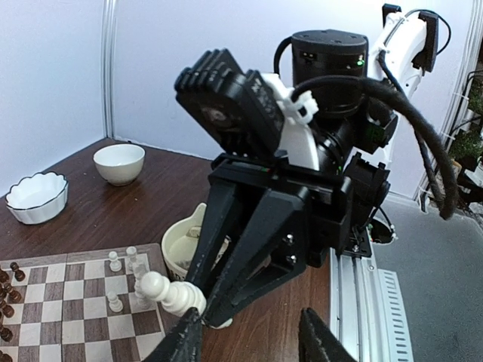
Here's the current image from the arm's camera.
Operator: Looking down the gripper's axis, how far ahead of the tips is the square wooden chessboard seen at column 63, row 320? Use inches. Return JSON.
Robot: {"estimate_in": 2.6}
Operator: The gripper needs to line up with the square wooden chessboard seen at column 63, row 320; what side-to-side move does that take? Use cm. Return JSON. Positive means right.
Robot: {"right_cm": -21.5}
